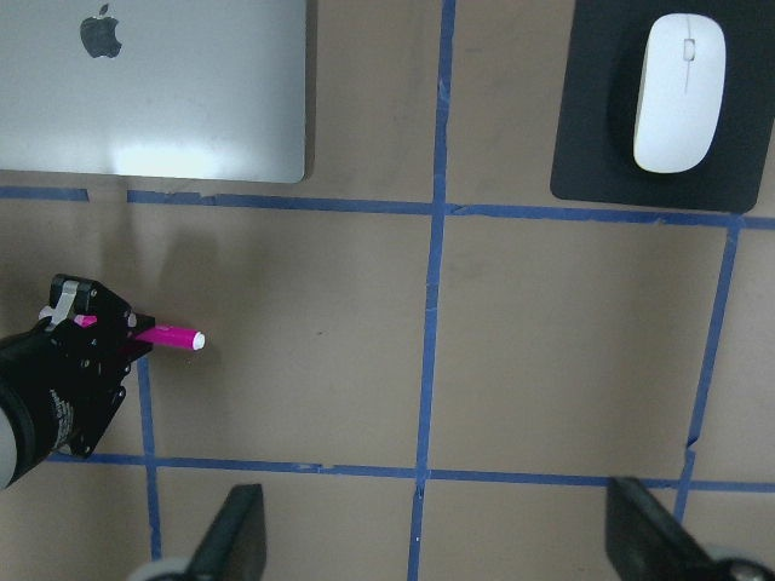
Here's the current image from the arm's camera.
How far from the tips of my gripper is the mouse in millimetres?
379
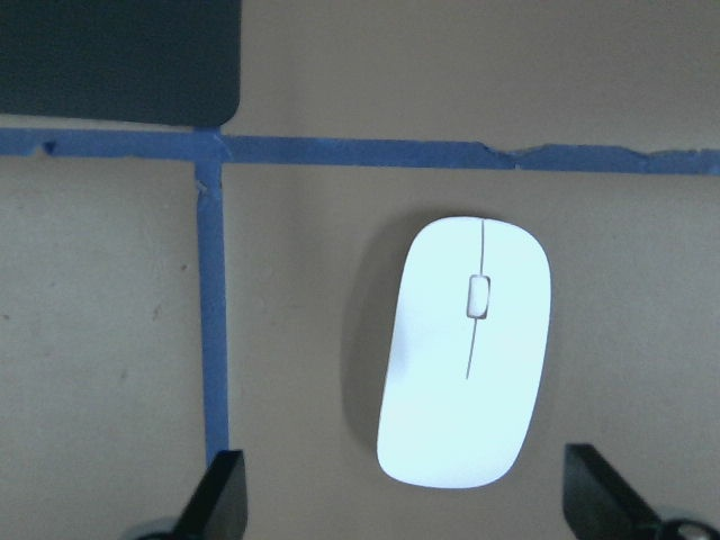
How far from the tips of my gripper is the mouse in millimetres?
57
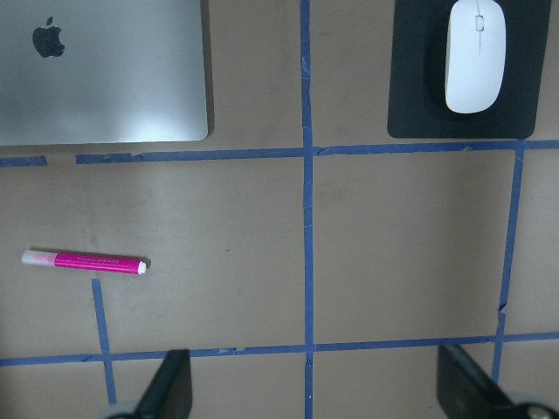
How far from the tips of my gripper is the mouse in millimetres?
376
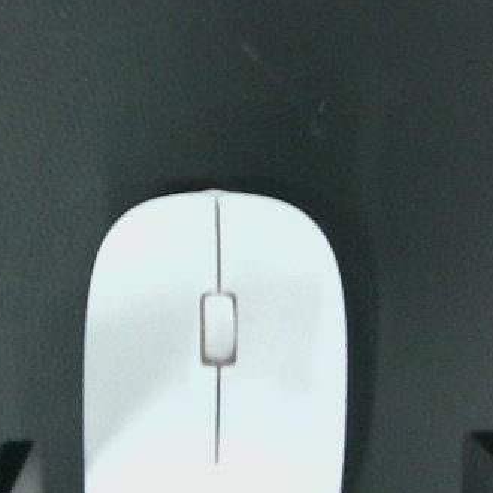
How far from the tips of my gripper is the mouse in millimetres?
35
